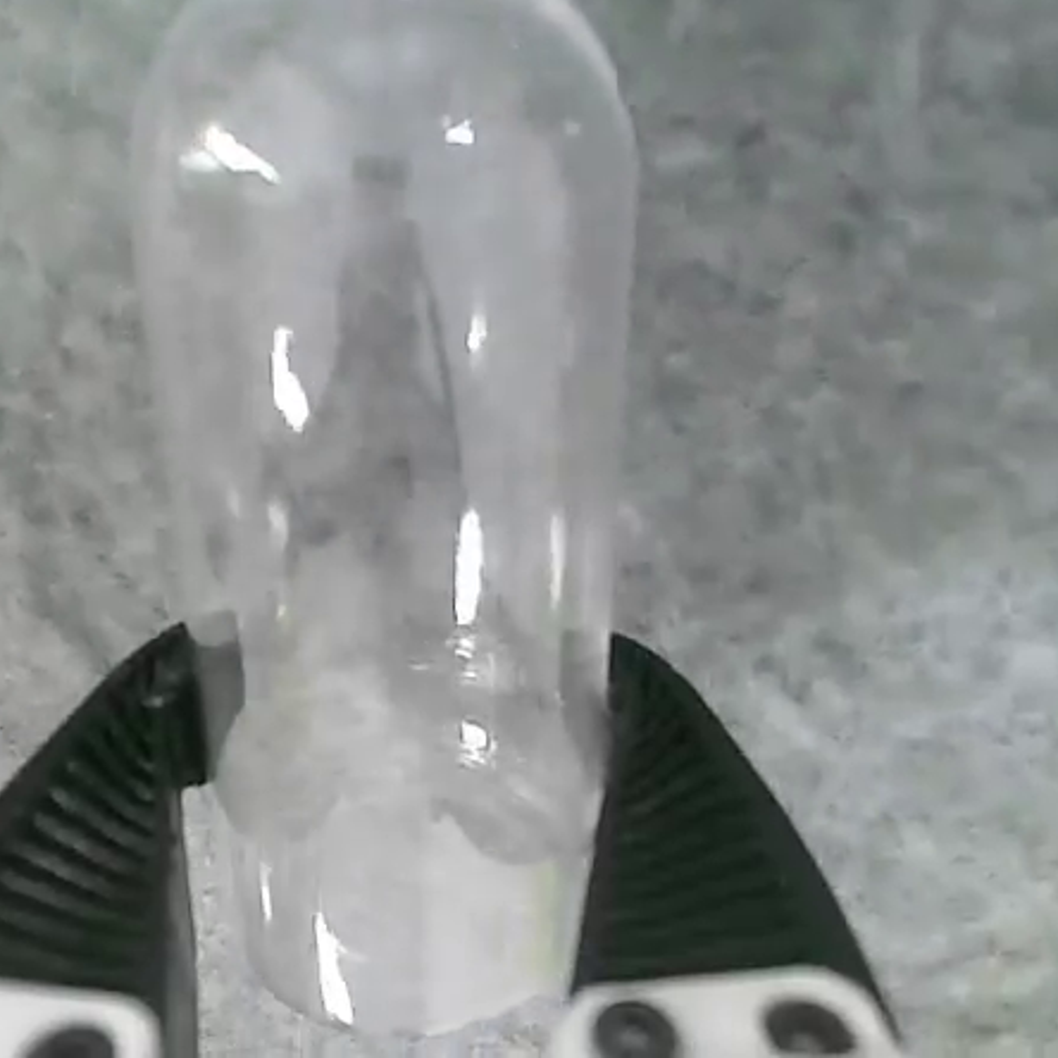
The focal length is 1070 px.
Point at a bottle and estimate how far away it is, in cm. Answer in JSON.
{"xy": [387, 165], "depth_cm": 10.1}
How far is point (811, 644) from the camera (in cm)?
13.0
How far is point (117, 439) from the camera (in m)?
0.133
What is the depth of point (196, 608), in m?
0.143
